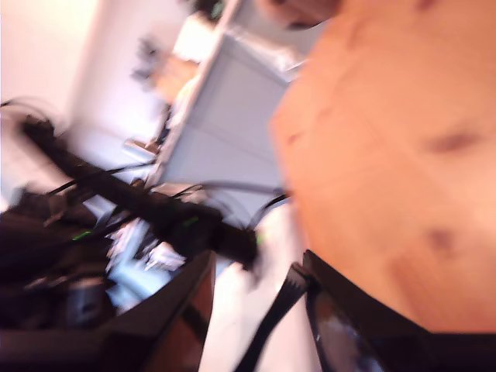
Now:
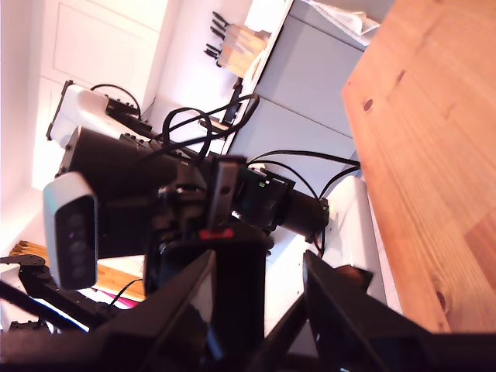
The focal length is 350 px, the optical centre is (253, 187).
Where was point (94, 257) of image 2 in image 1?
moved
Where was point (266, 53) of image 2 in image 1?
[197, 84]
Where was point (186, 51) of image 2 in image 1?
[110, 75]
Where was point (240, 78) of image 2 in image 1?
[168, 105]
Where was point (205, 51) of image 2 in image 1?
[132, 75]
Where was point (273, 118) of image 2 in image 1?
[201, 146]
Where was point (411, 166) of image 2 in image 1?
[333, 200]
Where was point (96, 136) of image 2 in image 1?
moved
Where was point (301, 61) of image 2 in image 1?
[228, 92]
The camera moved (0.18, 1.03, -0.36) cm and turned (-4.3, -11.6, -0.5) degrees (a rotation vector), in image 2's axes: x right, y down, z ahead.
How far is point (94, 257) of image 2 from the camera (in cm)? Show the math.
In image 1: it moved, so can't triangulate
Depth by eye ≈ 23.2 cm
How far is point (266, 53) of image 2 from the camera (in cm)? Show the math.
In image 1: (197, 84)
Lens distortion: small
With the camera's turn undone = (197, 84) rotated by (4.3, 11.6, 0.5) degrees = (269, 56)
Disparity in x = 269 − 266 = 3 px, too small to triangulate
Depth by eye ≈ 199.1 cm
